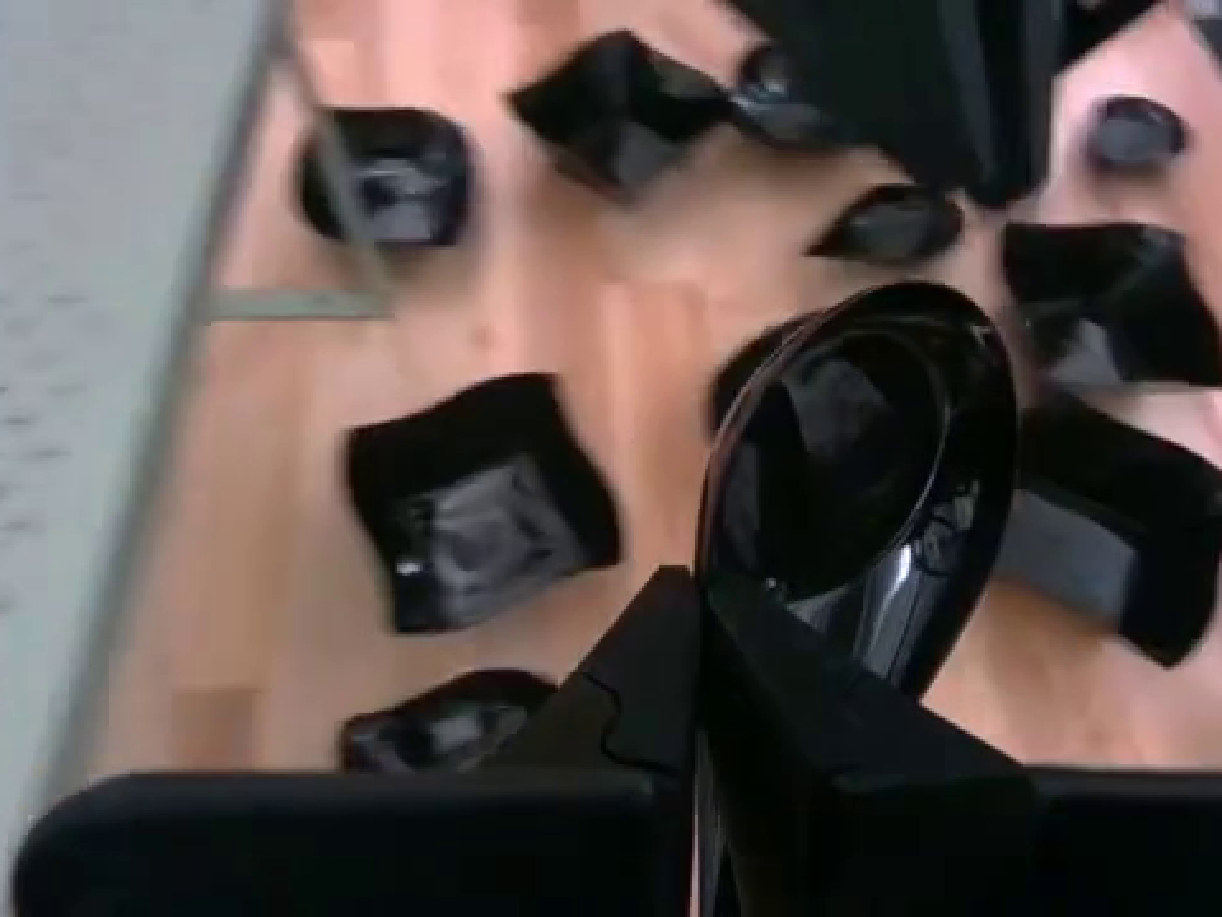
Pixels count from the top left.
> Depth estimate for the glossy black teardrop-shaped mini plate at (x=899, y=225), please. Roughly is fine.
Maybe 15 in.
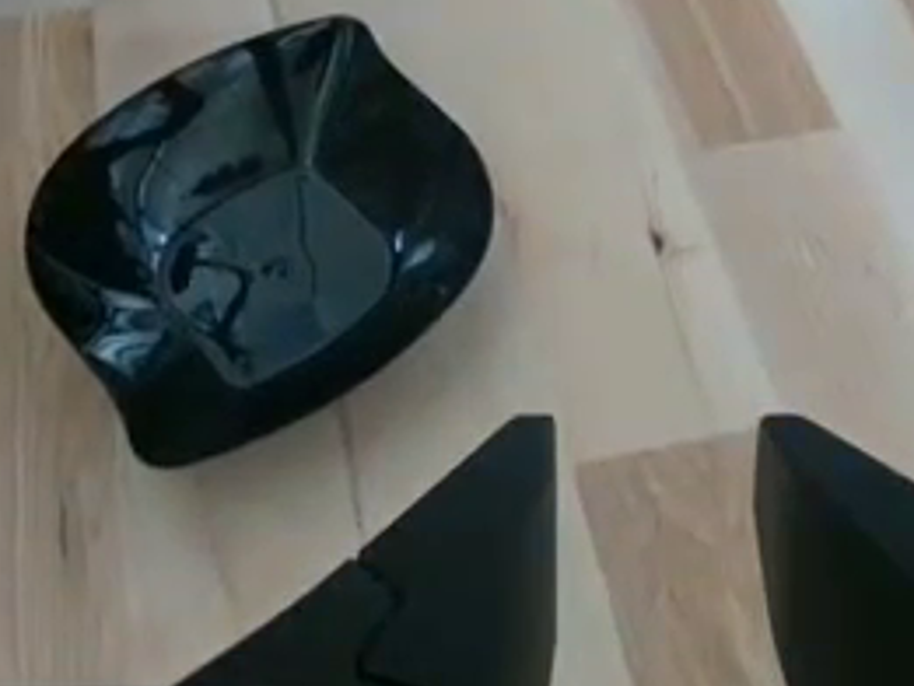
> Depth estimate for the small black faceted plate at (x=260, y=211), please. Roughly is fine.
Maybe 9 in.
